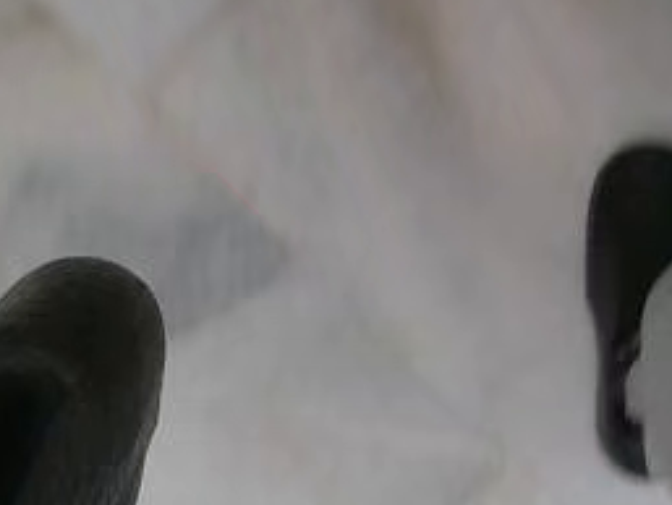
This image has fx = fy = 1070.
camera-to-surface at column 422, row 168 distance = 58 cm
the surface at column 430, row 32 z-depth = 57 cm
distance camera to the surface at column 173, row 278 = 61 cm
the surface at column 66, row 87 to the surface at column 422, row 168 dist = 20 cm
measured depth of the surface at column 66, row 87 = 61 cm
